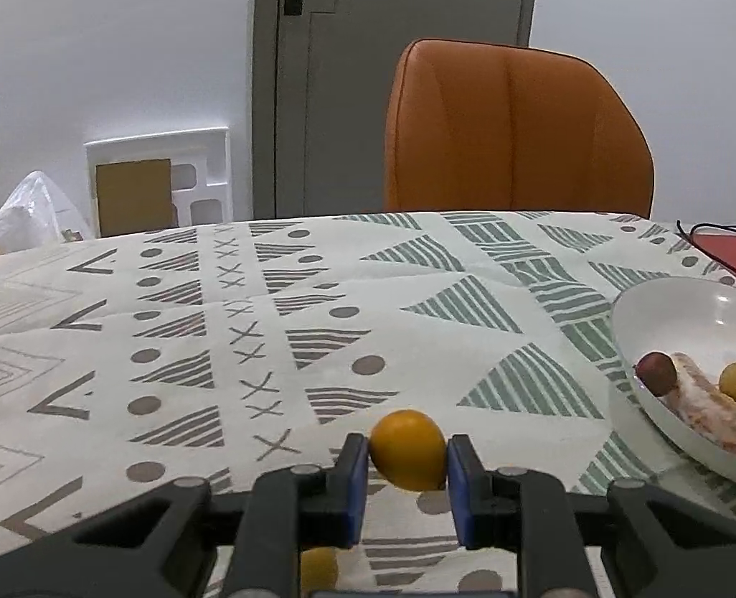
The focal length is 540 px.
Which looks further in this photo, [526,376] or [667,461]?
[526,376]

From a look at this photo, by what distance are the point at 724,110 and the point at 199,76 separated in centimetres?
140.8

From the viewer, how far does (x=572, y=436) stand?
0.850 feet

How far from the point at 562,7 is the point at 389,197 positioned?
1.206 m

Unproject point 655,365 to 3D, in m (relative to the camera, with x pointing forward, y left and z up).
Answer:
(0.267, -0.161, -0.036)

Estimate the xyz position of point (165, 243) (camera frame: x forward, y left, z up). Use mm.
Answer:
(434, 174, 49)

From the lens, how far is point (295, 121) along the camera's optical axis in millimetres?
1596

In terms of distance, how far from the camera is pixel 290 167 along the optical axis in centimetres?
166.6

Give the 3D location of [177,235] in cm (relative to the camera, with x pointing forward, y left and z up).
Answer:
(44.7, 16.8, 5.6)

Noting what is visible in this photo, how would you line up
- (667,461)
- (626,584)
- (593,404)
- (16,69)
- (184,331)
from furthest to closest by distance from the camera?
(16,69)
(184,331)
(593,404)
(667,461)
(626,584)

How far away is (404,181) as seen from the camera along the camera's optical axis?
66.0cm

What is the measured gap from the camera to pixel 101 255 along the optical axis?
416mm

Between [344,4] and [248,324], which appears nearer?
[248,324]

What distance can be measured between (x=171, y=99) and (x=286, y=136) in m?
0.388

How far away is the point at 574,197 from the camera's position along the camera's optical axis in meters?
0.822

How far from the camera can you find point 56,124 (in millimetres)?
1403

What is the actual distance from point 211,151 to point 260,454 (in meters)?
1.499

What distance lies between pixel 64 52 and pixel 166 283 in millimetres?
1417

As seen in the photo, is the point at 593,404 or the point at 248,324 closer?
the point at 593,404

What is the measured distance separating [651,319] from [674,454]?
107mm

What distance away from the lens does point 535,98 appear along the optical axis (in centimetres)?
77.4

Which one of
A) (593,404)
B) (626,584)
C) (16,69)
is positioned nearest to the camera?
(626,584)

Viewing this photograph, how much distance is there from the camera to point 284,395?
0.910 ft
